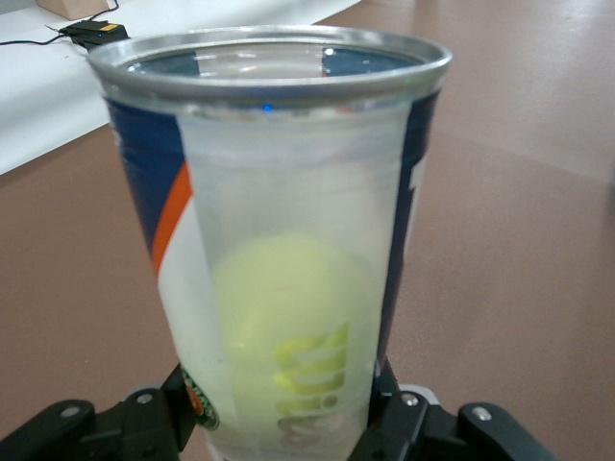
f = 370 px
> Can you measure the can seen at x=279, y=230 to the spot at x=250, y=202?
0.9 cm
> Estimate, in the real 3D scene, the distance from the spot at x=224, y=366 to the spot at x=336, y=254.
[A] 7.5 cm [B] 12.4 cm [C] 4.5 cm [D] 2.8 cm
C
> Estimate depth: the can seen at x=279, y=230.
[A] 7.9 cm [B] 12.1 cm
A
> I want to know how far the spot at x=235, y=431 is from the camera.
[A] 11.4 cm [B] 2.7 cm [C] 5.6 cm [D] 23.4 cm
A
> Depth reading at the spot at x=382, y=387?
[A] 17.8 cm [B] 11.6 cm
B
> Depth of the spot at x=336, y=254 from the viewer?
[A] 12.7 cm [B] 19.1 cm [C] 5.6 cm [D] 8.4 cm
D
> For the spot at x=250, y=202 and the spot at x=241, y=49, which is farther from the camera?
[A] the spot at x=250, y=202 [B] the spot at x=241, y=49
B
